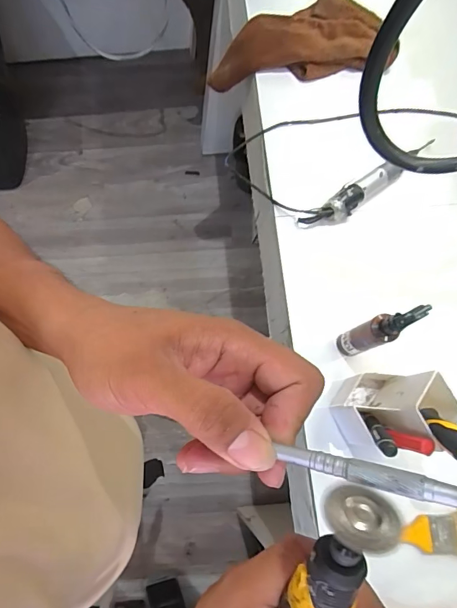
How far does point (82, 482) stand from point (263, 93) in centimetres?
73.9

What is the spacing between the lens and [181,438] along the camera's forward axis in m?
1.29

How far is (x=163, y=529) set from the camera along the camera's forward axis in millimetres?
1204

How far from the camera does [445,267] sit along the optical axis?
2.320ft

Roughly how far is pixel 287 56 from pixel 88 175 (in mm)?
1055

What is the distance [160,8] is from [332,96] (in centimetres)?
55.7

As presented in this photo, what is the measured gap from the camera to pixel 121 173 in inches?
64.45

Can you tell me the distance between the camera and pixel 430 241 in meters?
0.71

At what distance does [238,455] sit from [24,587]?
5.92 inches

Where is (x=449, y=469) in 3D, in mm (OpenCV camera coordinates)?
(299, 241, 604)

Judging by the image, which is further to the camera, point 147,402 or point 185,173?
point 185,173

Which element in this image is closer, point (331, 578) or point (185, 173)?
point (331, 578)

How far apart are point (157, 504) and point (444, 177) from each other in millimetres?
1141

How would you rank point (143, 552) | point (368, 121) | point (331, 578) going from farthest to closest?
point (143, 552), point (368, 121), point (331, 578)

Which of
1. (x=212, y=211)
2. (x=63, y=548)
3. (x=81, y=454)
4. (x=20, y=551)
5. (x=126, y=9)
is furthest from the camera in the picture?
(x=212, y=211)

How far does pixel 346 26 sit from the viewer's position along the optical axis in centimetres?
77.2

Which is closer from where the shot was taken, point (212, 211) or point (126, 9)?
point (126, 9)

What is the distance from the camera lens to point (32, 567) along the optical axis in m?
0.20

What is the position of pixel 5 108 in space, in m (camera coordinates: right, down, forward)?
(-0.798, -0.674, 1.368)

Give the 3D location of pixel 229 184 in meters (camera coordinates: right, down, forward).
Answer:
(-0.025, -0.418, 1.547)

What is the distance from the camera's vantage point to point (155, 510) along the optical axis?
4.011 ft

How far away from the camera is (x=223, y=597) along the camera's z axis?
19.2 cm

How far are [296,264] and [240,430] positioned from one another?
0.56 meters
